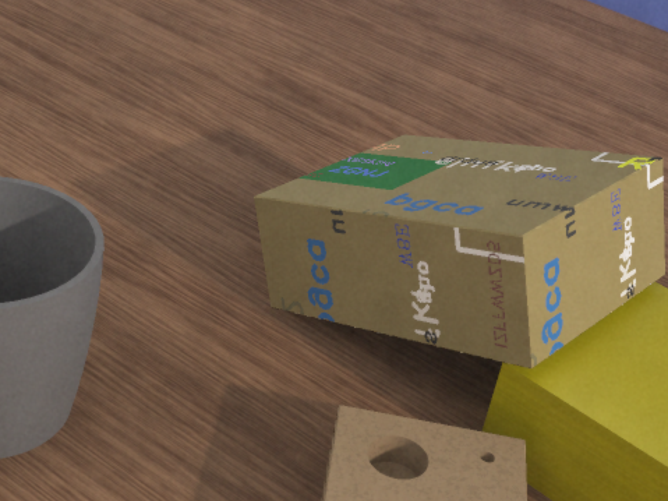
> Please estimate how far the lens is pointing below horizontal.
33 degrees
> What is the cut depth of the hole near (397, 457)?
1.1 cm
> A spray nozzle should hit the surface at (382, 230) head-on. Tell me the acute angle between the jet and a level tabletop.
0 degrees
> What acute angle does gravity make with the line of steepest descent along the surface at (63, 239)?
4 degrees
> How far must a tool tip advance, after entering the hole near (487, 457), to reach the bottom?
0.3 cm
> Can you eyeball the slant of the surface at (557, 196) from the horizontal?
21 degrees
